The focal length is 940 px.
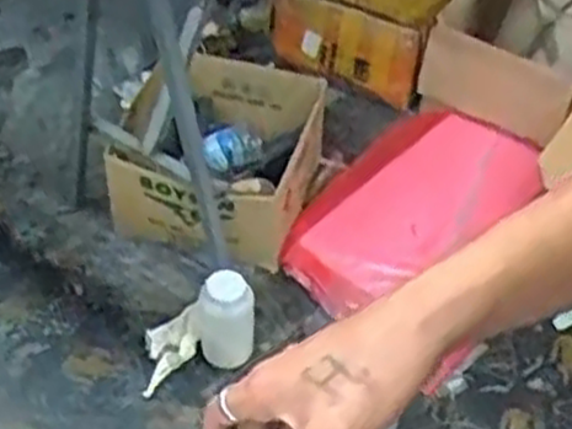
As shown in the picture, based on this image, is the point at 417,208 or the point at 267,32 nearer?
the point at 417,208

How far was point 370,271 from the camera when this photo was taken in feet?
5.532

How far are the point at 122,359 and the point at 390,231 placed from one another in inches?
21.37

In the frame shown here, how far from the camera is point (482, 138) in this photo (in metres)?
1.821

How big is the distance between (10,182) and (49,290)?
0.287m

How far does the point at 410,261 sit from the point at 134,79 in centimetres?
70.6

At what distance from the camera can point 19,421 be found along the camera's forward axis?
62.15 inches

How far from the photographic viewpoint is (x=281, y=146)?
1.869m

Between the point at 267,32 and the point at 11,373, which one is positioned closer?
the point at 11,373

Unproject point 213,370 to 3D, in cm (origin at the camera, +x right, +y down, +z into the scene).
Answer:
(-12.8, 27.5, 163.5)

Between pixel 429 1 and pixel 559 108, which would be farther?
pixel 429 1

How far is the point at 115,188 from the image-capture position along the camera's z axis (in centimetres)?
169.4

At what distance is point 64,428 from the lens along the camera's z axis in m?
1.574

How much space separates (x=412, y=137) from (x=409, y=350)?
1.587 metres

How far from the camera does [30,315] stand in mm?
1713

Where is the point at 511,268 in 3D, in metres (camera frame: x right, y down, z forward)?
(0.104, 0.025, 0.434)

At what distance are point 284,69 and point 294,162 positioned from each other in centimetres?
38.7

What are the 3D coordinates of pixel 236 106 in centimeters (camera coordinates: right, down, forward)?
(-9.9, -21.6, 189.0)

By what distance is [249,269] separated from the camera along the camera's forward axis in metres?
1.733

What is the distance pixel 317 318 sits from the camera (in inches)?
68.85

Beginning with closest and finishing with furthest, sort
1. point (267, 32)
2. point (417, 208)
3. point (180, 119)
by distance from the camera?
point (180, 119)
point (417, 208)
point (267, 32)

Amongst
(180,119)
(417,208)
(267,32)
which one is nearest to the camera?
(180,119)

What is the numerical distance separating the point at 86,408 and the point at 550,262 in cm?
128.6
